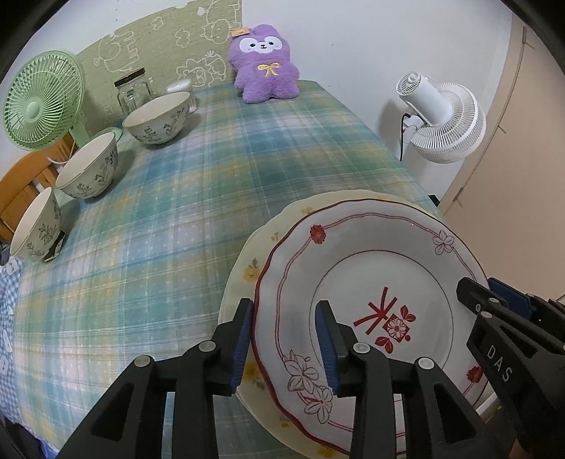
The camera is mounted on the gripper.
Okay, the yellow plate at (246, 274) versus the spot at pixel (399, 142): which one's closer to the camera?
Answer: yellow plate at (246, 274)
I want to know how far the red-patterned plate at (358, 285) is from the camera. (Unit: inches)
Answer: 5.7
farther from camera: the spot at pixel (356, 363) or the spot at pixel (423, 257)?
Answer: spot at pixel (423, 257)
